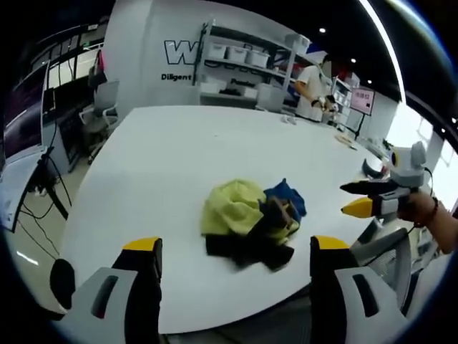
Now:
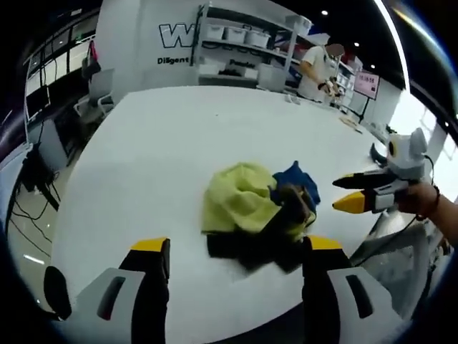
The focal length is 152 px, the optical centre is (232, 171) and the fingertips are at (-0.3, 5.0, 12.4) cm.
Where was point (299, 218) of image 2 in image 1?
[280, 224]
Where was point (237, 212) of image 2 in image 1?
[230, 218]
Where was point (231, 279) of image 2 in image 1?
[225, 274]
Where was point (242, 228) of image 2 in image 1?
[234, 231]
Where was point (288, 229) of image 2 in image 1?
[271, 233]
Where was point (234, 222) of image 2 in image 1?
[228, 226]
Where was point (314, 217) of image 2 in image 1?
[297, 226]
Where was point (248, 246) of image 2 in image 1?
[239, 247]
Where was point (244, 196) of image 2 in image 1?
[236, 206]
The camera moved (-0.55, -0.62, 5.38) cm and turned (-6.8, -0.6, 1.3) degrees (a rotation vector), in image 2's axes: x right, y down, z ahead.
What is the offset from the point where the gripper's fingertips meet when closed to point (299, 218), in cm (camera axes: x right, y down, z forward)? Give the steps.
Same point in image 1: (280, 224)
Lens distortion: too large to triangulate
Depth: about 17.2 cm
Right of the camera: about 8.4 cm
Down from the camera: about 5.8 cm
Offset = (right, down, depth) - fingertips = (8.4, 5.8, 17.2) - (-0.3, 5.0, 12.4) = (8.7, 0.8, 4.8) cm
Is that point where the fingertips would close? no
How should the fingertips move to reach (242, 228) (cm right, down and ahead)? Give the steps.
Same point in image 1: (234, 231)
Lens distortion: small
With the camera's turn undone = (234, 231) rotated by (6.8, 0.6, -1.3) degrees = (237, 211)
Shift in y = 211 - 228 = -17 px
Pixels from centre = 211 - 171 = 40 px
Depth = (focal length * move down - pixels from centre * move ahead) / shift = (152 * (-0.62) - 40 * 5.38) / (-17) = (-94.24 - 215.2) / (-17) = -309.44 / (-17) = 18.2 cm
Right of the camera: about 1.3 cm
Down from the camera: about 7.2 cm
Offset = (right, down, depth) - fingertips = (1.3, 7.2, 18.2) - (-0.3, 5.0, 12.4) = (1.6, 2.2, 5.8) cm
Is that point where the fingertips would close? no
